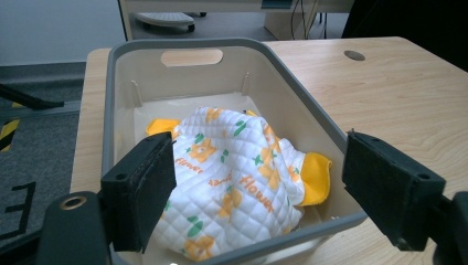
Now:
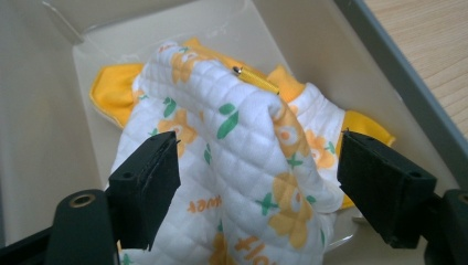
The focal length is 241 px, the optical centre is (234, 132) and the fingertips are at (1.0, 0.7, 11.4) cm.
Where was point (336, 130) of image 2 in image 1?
[300, 163]
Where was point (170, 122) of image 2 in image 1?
[199, 145]
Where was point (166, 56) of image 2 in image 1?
[203, 110]
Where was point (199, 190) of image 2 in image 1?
[215, 176]
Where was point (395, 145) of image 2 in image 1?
[334, 169]
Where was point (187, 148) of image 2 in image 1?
[208, 157]
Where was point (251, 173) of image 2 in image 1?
[251, 146]
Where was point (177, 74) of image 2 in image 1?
[209, 117]
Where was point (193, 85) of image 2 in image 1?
[220, 118]
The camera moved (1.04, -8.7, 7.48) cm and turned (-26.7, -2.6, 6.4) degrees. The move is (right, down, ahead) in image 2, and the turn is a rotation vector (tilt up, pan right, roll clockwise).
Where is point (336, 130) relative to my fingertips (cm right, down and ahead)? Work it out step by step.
Match in image 1: (300, 163)
Lens distortion: small
With the camera's turn undone = (300, 163) rotated by (26.7, 2.6, -6.4) degrees = (313, 38)
Disparity in y = 38 - 130 = -92 px
Pixels from centre = 38 - 132 = -94 px
Depth = (focal length × move down - pixels from centre × move ahead) / disparity = (241 × (-8.7) - (-94) × 7.48) / (-92) = (-2096.7 - (-703.12)) / (-92) = -1393.58 / (-92) = 15.1 cm
Right of the camera = (x - centre x) × depth / focal length = (336 - 234) × 15.1 / 241 = 6.4 cm
Down from the camera = (y - centre y) × depth / focal length = (130 - 132) × 15.1 / 241 = -0.1 cm
Offset = (right, down, depth) - fingertips = (6.4, -0.1, 15.1) - (1.0, 0.7, 11.4) = (5.4, -0.8, 3.7) cm
If I closed now, would that point be between the fingertips? no
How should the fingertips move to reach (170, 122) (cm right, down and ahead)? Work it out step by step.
Match in image 1: (199, 145)
Lens distortion: small
With the camera's turn undone = (199, 145) rotated by (26.7, 2.6, -6.4) degrees = (203, 31)
Disparity in y = 31 - 122 = -91 px
Pixels from centre = 31 - 132 = -101 px
Depth = (focal length × move down - pixels from centre × move ahead) / disparity = (241 × (-8.7) - (-101) × 7.48) / (-91) = (-2096.7 - (-755.48)) / (-91) = -1341.22 / (-91) = 14.7 cm
Right of the camera = (x - centre x) × depth / focal length = (170 - 234) × 14.7 / 241 = -3.9 cm
Down from the camera = (y - centre y) × depth / focal length = (122 - 132) × 14.7 / 241 = -0.6 cm
Offset = (right, down, depth) - fingertips = (-3.9, -0.6, 14.7) - (1.0, 0.7, 11.4) = (-4.9, -1.3, 3.3) cm
If I closed now, would that point be between the fingertips? no
